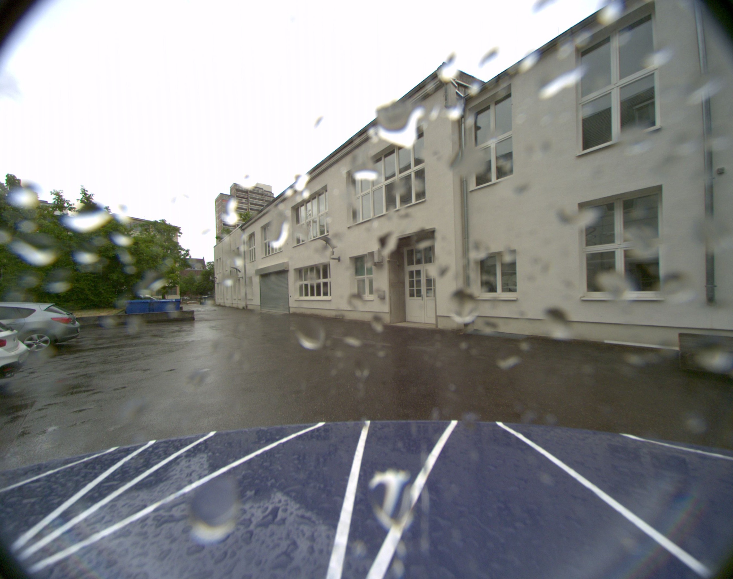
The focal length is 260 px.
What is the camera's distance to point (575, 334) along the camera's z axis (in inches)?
256

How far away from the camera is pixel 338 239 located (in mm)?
13469

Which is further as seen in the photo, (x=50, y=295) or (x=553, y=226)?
(x=50, y=295)

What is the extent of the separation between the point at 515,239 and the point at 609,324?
3.02m

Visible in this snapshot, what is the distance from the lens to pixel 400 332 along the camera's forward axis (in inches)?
367

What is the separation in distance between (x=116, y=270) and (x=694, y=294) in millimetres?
28258

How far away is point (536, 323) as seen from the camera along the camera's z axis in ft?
23.5

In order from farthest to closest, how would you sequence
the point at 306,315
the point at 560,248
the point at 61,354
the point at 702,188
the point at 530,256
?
the point at 306,315 → the point at 61,354 → the point at 530,256 → the point at 560,248 → the point at 702,188

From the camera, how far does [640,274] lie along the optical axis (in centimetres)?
839

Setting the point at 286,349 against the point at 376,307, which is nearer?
the point at 286,349

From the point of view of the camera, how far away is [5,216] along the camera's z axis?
2510 centimetres

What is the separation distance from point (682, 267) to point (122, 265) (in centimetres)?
2745

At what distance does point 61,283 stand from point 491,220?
25435mm

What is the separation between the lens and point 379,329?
34.0 feet

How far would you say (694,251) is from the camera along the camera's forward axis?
5003 mm

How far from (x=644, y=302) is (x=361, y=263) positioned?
32.7 feet

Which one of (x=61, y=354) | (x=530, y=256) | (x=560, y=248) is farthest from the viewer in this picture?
(x=61, y=354)

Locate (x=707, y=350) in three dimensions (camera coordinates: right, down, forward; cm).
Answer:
(647, 111, 490)

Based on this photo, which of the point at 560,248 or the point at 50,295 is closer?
the point at 560,248

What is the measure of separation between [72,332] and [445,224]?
1231 centimetres

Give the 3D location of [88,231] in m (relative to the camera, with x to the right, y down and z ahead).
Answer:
(-22.83, -4.99, 21.04)

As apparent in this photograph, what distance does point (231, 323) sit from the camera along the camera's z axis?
14071 millimetres

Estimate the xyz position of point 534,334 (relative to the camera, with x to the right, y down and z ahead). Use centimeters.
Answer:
(466, 118, 723)
